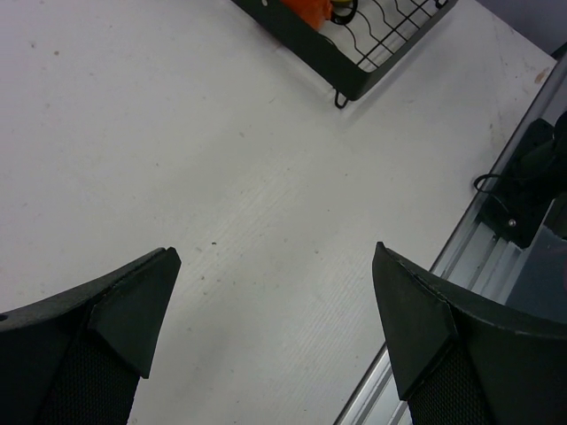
Query: Please compute the straight-line distance between the point at (474, 363) and the point at (181, 45). Use metres. Digits only.
Result: 0.464
Query: Estimate the camera's range to the point at (181, 45). Use metres. Digits only.
Result: 0.426
Query: What depth would a depth sensor at the camera report for the point at (82, 57)? Use metres. Digits only.
Result: 0.397
